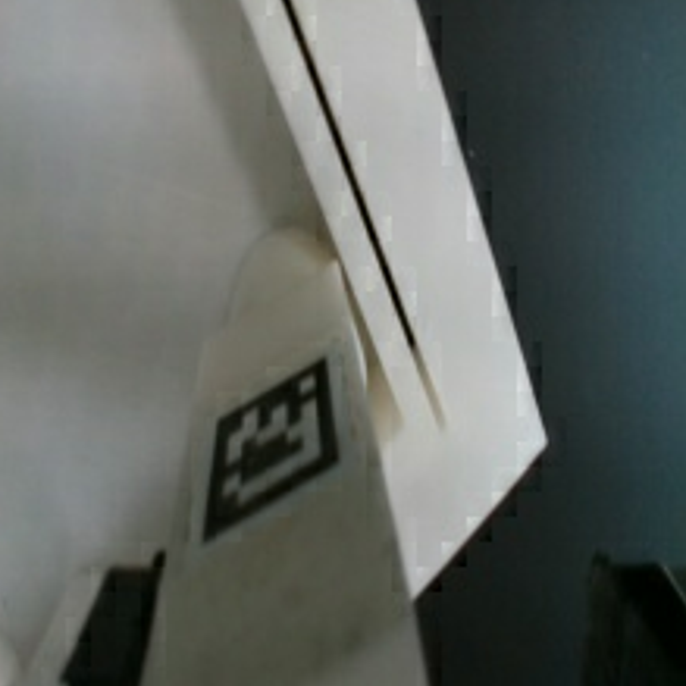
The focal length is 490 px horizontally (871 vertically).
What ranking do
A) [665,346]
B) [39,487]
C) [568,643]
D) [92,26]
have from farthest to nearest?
[568,643] > [665,346] > [39,487] > [92,26]

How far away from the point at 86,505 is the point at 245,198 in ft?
0.221

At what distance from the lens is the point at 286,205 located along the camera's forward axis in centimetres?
12.9

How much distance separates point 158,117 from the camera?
0.121m

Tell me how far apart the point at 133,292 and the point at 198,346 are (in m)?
0.018

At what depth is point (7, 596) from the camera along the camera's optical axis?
143 millimetres

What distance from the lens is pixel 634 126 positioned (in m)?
0.141

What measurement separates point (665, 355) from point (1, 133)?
0.192 meters

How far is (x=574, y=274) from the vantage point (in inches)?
5.85

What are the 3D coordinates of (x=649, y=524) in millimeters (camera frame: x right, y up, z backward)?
(108, -36, -174)

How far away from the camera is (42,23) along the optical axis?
0.373 feet

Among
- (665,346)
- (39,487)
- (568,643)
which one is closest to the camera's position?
(39,487)

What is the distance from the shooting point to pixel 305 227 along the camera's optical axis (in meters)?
0.130

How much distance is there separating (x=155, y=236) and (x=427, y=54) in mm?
72

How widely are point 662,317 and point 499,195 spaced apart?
0.062m

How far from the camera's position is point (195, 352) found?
0.443 ft

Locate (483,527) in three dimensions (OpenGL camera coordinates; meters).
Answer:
(0.047, -0.035, -0.165)

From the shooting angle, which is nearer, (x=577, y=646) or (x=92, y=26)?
(x=92, y=26)

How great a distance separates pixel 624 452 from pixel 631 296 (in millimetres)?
32

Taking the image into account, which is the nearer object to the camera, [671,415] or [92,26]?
[92,26]

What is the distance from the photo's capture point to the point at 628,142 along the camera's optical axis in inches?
5.58

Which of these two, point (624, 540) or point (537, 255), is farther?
point (624, 540)

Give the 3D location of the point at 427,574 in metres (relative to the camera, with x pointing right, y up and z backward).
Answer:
(0.022, -0.034, -0.130)
